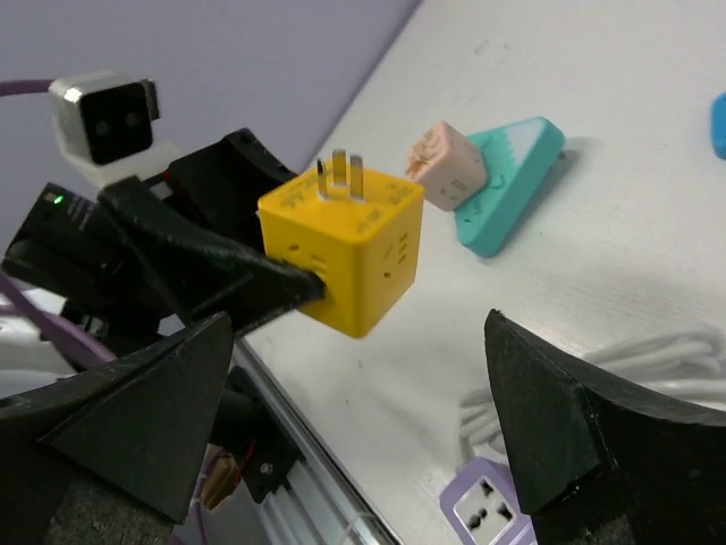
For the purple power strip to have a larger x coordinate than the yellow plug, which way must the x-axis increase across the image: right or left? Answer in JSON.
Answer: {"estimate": "right"}
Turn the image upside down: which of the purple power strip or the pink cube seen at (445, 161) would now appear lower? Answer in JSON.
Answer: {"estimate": "the pink cube"}
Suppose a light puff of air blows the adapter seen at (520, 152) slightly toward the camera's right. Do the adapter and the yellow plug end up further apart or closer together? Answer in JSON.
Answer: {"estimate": "further apart"}
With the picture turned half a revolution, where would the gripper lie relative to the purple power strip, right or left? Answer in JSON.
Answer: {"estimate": "right"}
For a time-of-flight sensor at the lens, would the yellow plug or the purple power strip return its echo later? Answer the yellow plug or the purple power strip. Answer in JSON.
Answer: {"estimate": "the purple power strip"}
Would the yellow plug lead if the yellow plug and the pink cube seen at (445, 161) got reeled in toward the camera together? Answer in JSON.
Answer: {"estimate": "yes"}
